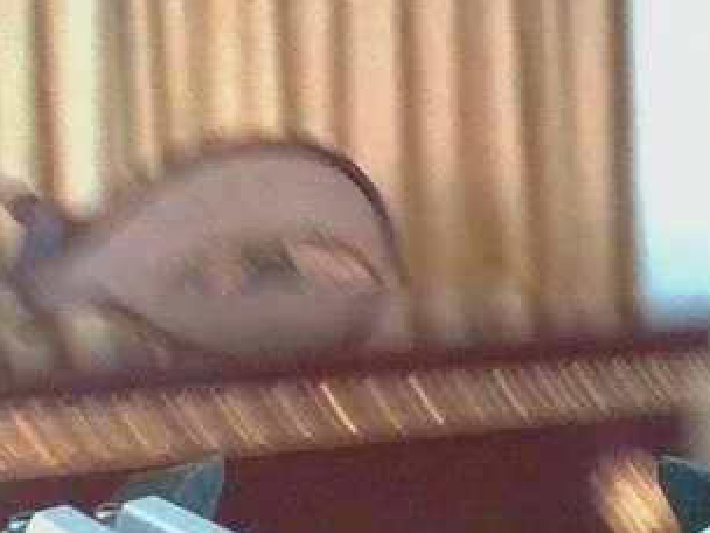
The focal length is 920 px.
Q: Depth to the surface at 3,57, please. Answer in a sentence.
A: In this image, the depth of the surface at 3,57 is roughly 2389 mm.
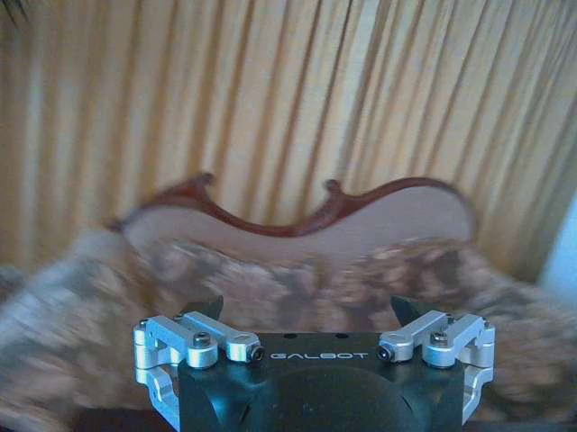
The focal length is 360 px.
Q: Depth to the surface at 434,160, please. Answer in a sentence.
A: In this image, the depth of the surface at 434,160 is roughly 2296 mm.
